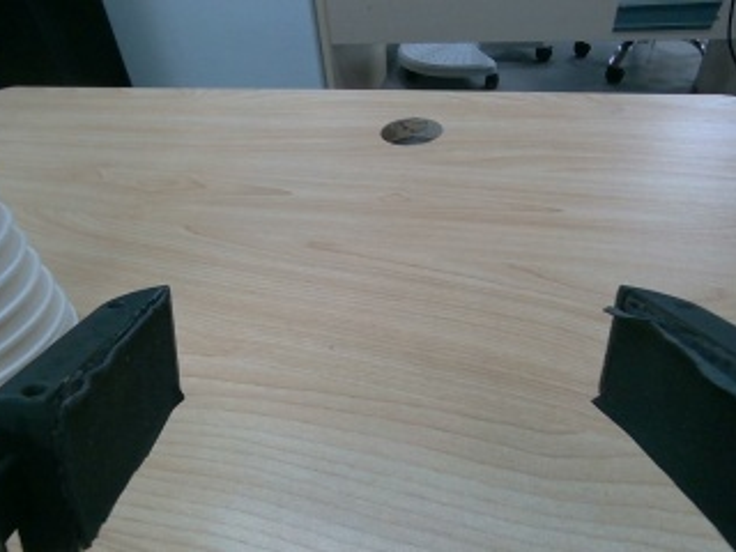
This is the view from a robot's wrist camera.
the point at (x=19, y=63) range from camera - 124.8 cm
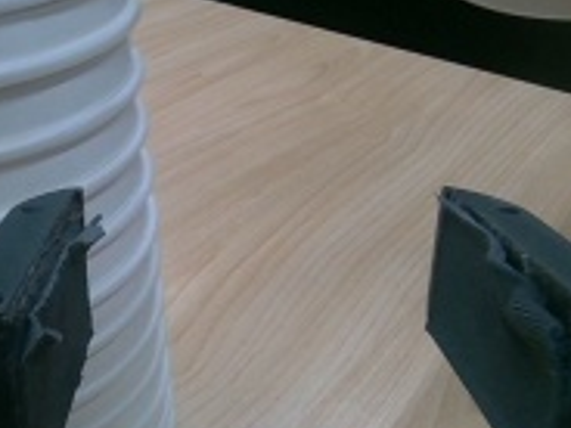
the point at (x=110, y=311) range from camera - 15.9 cm
